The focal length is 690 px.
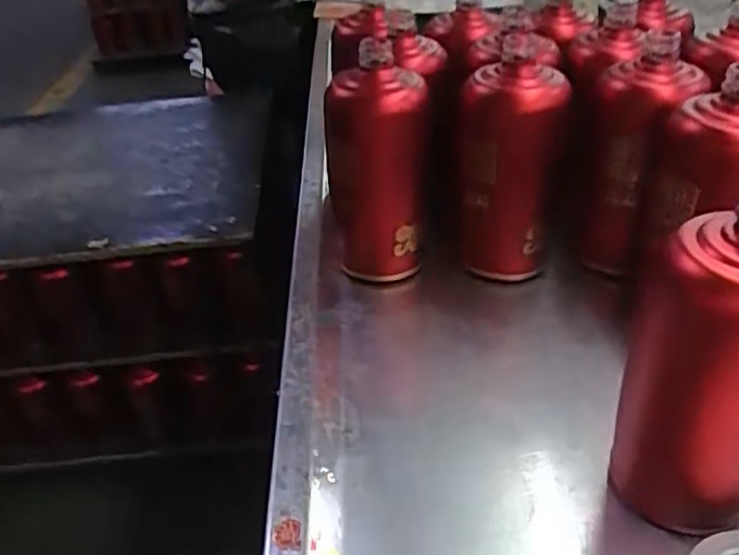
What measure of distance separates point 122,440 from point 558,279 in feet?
3.00

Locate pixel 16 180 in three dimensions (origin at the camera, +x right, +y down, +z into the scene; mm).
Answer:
(-641, -177, 1259)

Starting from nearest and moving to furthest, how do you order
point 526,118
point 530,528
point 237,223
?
point 530,528 → point 526,118 → point 237,223

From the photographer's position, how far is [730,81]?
45.3 centimetres

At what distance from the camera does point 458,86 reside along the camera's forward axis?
0.58 metres

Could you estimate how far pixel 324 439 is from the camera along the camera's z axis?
0.45 meters

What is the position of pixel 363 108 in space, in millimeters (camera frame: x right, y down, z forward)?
(-5, -130, 534)

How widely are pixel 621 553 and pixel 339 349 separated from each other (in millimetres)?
229

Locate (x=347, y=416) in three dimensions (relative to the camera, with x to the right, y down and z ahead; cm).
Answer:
(-1.5, 9.3, 46.5)

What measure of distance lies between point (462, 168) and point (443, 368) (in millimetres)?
166

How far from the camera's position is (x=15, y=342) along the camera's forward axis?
1.18 metres

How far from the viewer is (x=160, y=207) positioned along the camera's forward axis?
1.12 metres

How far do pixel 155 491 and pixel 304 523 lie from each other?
0.83 m

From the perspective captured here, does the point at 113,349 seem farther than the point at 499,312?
Yes

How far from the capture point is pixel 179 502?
1122 mm

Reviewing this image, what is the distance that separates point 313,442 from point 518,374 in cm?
15.6

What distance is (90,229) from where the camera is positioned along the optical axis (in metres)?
1.12

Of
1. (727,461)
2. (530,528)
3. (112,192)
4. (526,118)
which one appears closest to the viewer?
(727,461)

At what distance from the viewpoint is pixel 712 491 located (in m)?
0.36

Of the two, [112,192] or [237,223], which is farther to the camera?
[112,192]

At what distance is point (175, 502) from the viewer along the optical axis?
1.13 meters

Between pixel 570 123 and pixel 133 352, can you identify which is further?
pixel 133 352

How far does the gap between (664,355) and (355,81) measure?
1.023ft
